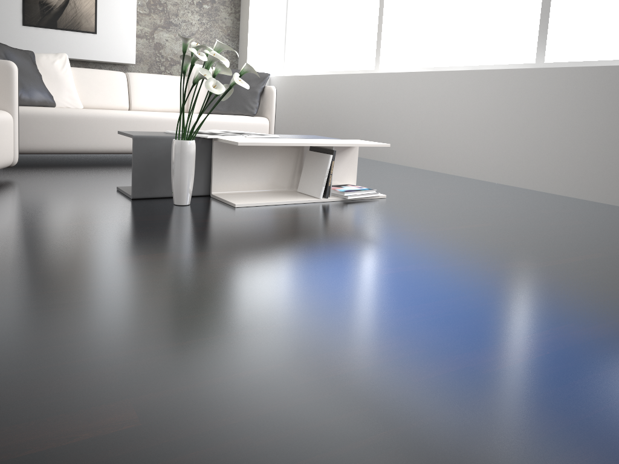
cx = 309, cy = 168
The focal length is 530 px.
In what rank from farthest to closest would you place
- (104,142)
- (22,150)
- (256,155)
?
(104,142)
(22,150)
(256,155)

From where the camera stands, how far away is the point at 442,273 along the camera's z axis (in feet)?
5.60

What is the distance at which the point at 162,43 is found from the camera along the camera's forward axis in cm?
674

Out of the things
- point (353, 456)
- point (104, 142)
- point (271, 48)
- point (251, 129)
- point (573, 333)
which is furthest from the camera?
point (271, 48)

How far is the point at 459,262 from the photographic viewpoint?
1.84 m

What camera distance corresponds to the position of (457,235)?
7.40ft

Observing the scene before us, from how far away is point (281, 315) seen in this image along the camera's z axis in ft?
4.22

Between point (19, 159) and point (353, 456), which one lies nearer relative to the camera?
point (353, 456)

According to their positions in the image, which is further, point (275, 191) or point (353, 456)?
point (275, 191)

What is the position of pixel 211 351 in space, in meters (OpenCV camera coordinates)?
(-0.20, 0.37, 1.08)

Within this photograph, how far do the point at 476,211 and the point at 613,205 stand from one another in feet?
3.64

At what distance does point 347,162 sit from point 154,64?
429 centimetres

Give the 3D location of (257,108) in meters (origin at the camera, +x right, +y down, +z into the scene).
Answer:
(-0.46, -0.53, 4.69)

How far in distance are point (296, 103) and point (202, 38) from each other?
1.57 meters

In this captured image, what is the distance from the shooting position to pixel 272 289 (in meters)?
1.47

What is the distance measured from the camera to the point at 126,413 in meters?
0.86

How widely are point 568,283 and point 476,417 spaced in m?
0.94

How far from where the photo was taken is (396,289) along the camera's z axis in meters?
1.52

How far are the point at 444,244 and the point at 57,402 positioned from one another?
153 centimetres

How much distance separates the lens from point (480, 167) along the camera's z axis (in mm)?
4231

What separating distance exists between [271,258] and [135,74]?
3.42 m

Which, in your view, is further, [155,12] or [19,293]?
[155,12]

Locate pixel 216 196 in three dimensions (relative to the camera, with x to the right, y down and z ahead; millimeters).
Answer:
(-481, 144, 2739)
